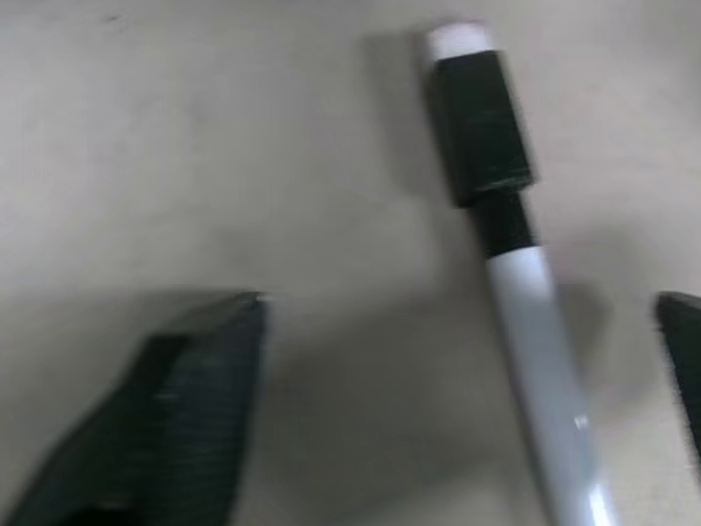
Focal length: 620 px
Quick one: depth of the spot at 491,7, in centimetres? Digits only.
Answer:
11.7
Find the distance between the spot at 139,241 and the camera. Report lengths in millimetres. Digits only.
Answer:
108
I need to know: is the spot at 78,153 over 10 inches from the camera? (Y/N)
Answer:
N
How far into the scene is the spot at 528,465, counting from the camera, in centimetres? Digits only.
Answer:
10.5
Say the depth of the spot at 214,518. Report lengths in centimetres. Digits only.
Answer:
7.8
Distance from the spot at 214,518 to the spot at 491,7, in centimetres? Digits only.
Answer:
10.1
